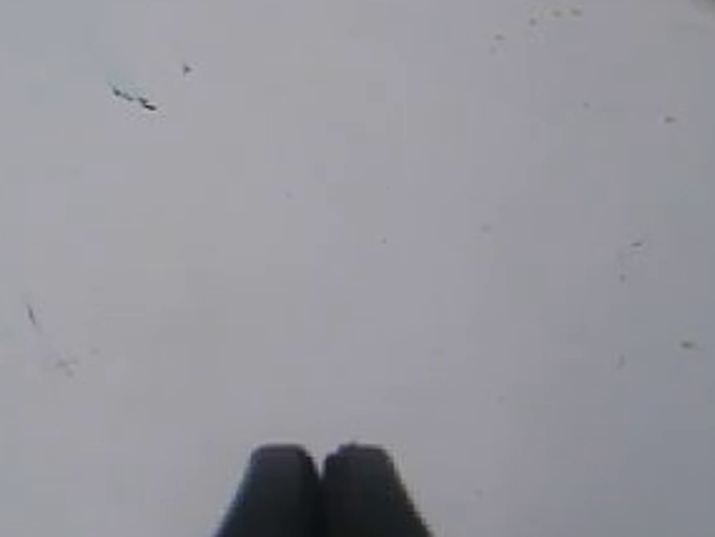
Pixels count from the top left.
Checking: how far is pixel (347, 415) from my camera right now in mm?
Around 252 millimetres.

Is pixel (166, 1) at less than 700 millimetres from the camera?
Yes

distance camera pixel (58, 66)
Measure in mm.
That's 316 millimetres.

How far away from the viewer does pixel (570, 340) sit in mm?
Somewhere near 264 millimetres.

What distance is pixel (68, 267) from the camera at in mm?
About 275 millimetres.

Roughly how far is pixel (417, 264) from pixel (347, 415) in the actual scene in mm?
Around 42 millimetres.

